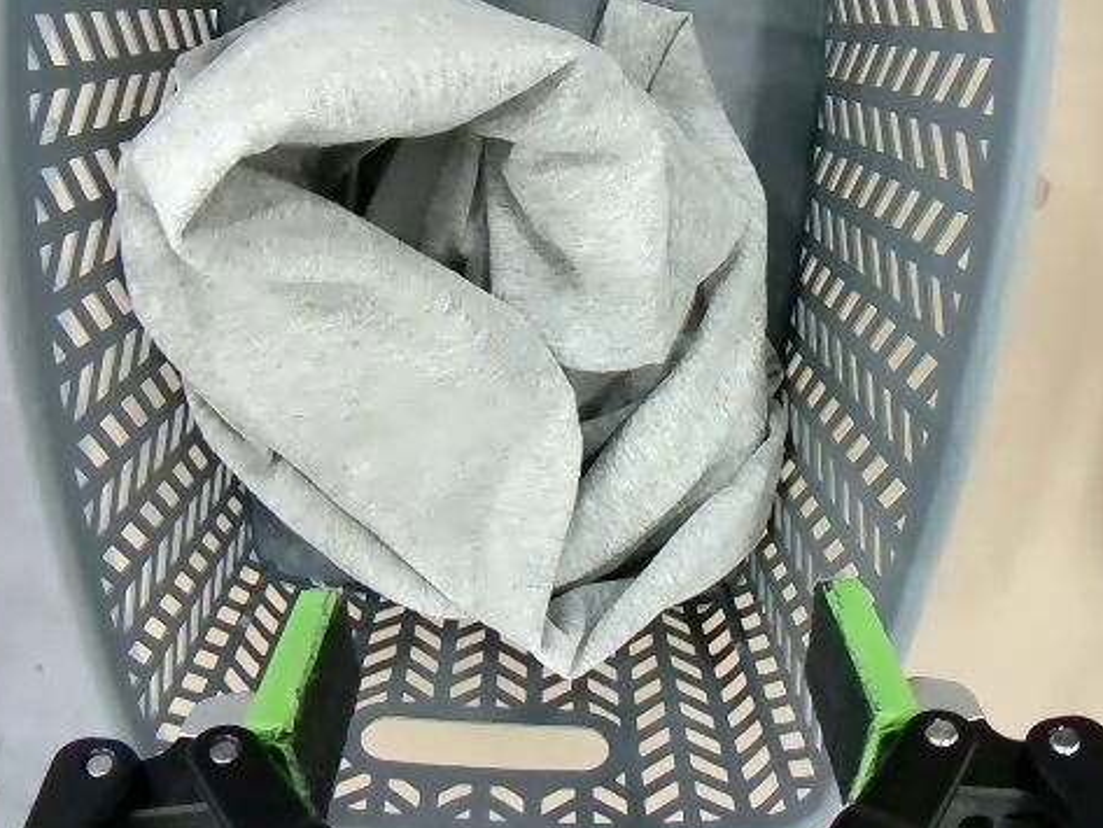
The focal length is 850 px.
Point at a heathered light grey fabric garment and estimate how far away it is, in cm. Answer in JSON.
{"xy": [495, 383], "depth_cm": 22.5}
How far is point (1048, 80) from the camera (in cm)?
14.8
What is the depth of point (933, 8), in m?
0.183
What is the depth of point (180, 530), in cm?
25.4
